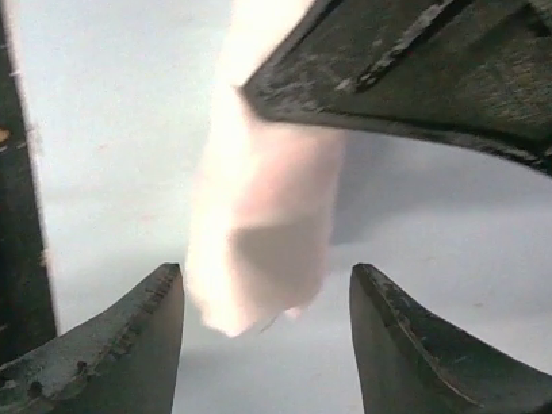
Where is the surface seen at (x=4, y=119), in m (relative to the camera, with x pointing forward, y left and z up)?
(0.189, 0.089, 0.029)

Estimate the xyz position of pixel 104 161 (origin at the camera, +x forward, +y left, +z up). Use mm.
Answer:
(190, 56, 15)

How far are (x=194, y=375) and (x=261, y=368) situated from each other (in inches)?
1.10

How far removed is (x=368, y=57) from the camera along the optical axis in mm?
145

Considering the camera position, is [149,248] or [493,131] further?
[149,248]

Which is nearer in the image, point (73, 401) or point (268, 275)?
point (73, 401)

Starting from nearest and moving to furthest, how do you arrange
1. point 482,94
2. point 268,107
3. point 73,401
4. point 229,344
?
point 73,401, point 482,94, point 268,107, point 229,344

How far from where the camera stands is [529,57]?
12.2cm

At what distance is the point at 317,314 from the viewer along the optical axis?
9.33 inches

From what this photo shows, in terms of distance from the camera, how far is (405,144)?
0.712ft

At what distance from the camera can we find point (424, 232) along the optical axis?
9.24 inches

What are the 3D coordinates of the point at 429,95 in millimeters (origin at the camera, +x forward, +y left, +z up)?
(139, -36, 27)

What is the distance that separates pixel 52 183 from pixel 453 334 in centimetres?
14.0

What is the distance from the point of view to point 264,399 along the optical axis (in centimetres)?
24.7

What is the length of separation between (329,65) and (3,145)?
11.4 centimetres

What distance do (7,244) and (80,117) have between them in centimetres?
5.7

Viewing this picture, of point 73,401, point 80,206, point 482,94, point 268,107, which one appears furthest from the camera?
point 80,206

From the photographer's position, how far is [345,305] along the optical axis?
23.9cm

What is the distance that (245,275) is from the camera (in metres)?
0.173

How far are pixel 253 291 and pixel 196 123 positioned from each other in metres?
0.060

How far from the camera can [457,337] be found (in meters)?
0.095

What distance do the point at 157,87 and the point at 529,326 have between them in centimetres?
20.1

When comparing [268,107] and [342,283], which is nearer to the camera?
[268,107]
